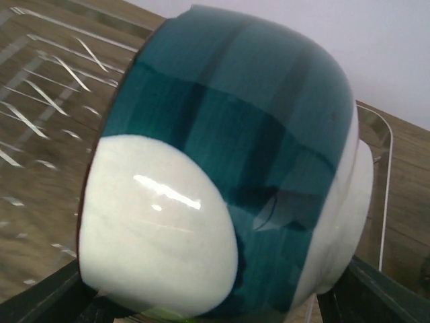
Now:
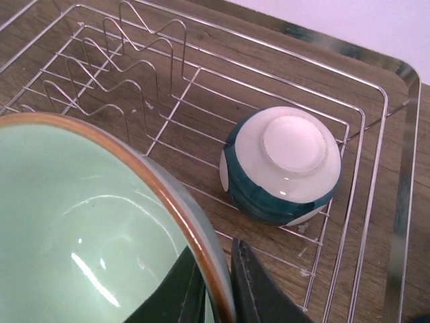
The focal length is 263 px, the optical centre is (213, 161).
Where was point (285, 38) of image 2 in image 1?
hidden
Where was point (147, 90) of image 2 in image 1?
hidden
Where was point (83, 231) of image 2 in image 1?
out of view
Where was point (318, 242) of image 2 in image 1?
hidden
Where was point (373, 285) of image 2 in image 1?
out of view
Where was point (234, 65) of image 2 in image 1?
hidden
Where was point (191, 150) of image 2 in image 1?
hidden
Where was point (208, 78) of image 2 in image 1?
hidden
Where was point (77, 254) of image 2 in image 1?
out of view
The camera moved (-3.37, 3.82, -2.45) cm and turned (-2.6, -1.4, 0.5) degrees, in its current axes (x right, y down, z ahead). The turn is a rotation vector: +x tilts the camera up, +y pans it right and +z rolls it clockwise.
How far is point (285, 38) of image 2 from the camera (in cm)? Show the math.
Same point in image 1: hidden, so can't triangulate
Depth by eye: about 40.2 cm
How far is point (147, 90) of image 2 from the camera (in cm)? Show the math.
Same point in image 1: hidden, so can't triangulate
Depth by eye: about 34.2 cm
